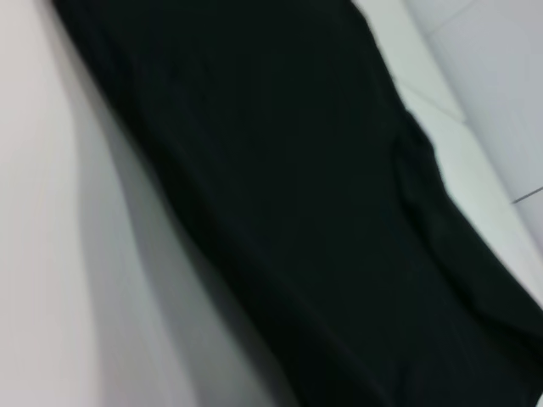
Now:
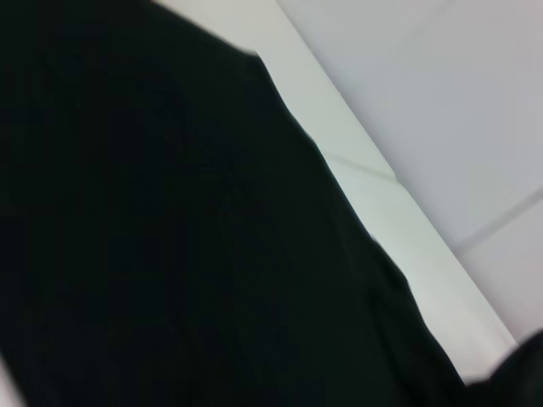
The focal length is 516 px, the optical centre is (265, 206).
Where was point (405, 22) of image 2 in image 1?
out of view
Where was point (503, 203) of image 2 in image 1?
out of view
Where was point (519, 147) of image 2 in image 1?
out of view
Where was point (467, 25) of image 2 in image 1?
out of view
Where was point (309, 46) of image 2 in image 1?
out of view
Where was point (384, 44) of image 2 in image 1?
out of view
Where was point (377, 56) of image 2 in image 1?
out of view
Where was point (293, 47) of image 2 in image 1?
out of view
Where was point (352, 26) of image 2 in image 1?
out of view
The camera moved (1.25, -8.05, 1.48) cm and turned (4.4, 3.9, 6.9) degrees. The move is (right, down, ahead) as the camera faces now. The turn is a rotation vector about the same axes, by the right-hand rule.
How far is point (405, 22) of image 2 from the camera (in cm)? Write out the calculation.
Same point in image 1: out of view, so can't triangulate
Estimated depth ≈ 102.2 cm
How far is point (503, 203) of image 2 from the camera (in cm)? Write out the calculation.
Same point in image 1: out of view, so can't triangulate
Estimated depth ≈ 91.8 cm
